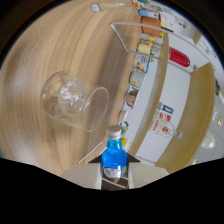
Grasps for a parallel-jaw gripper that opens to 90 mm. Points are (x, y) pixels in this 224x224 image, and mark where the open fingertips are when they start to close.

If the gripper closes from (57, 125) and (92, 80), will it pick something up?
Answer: Yes

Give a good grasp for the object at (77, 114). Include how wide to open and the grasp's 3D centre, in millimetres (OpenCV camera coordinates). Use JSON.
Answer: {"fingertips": [[68, 130], [89, 73]], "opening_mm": 86, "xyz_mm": [-48, -15, 113]}

